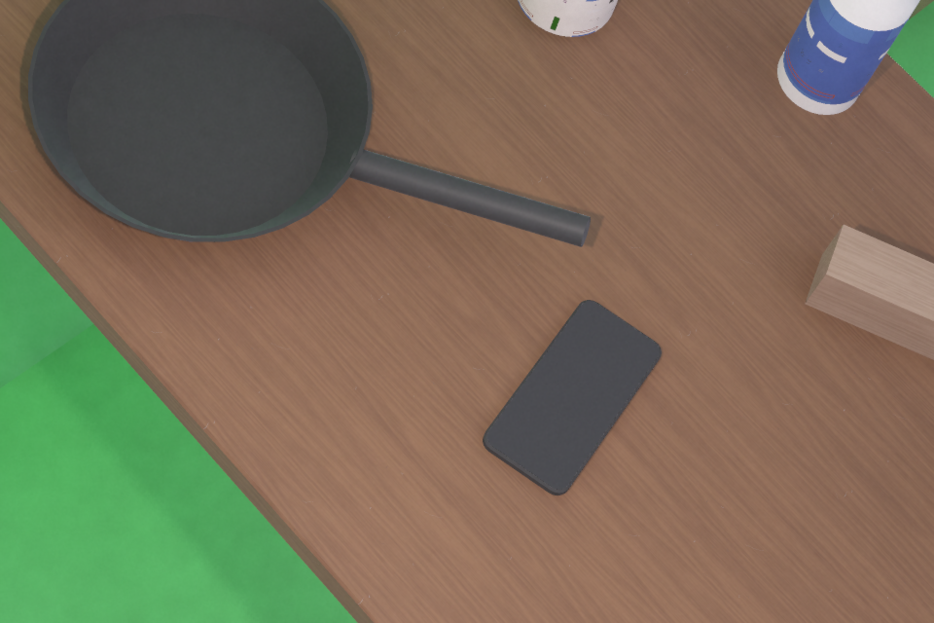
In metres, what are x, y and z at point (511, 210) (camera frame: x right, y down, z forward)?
(0.031, -0.070, 1.449)

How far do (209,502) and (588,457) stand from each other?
100.2cm

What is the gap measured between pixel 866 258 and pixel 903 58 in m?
1.381

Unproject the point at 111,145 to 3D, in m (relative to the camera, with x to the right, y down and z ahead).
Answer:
(-0.251, -0.117, 1.484)

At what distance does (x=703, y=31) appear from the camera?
1627 mm

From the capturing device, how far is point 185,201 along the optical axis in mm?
1474

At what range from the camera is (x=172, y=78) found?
1.517 meters

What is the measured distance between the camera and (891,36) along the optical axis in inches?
60.11

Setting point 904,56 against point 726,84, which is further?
point 904,56

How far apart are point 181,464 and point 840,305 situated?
1.057m

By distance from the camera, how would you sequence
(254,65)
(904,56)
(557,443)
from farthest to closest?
(904,56) → (254,65) → (557,443)

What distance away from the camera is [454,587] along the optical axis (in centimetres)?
138.6

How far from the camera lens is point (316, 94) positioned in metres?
1.533

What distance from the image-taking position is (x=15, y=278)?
2.173 metres

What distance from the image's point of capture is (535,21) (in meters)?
1.592

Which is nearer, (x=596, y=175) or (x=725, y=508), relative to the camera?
(x=725, y=508)

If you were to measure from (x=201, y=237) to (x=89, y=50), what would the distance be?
18.1 cm
